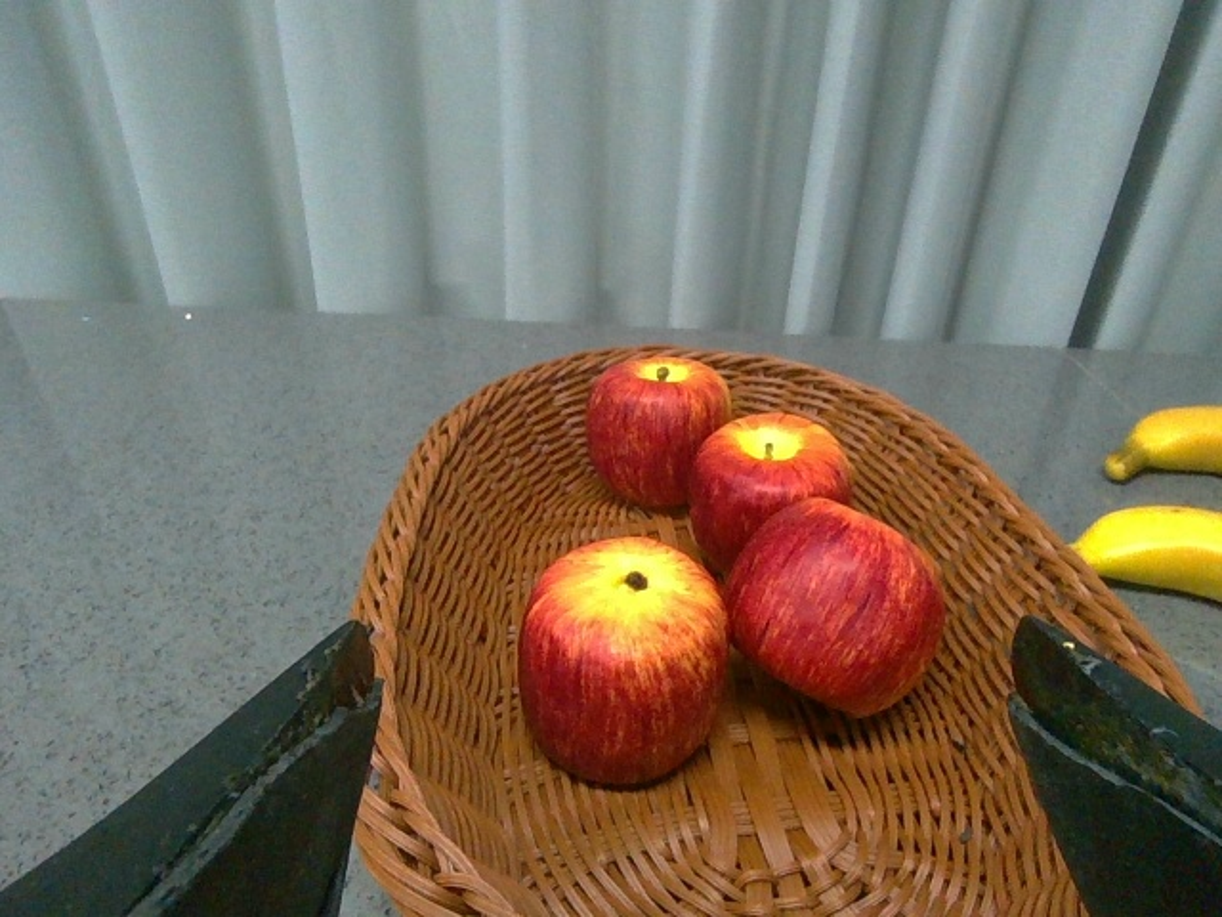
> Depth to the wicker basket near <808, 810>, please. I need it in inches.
9.3 inches.
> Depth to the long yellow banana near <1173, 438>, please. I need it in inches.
17.5 inches.
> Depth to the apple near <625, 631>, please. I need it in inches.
8.7 inches.
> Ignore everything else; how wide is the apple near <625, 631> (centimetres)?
6.4 centimetres.
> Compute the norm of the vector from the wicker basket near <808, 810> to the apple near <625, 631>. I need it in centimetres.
8.4 centimetres.
